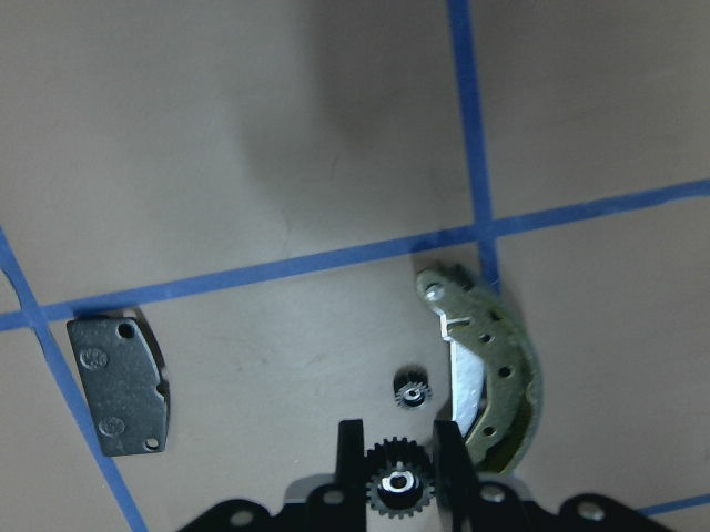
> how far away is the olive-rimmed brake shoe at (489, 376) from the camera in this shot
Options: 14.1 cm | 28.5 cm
28.5 cm
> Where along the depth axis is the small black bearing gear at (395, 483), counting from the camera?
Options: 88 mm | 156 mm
156 mm
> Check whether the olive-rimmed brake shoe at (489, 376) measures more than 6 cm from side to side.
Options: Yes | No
No
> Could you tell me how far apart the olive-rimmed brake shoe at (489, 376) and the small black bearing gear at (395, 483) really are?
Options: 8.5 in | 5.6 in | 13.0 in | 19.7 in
5.6 in
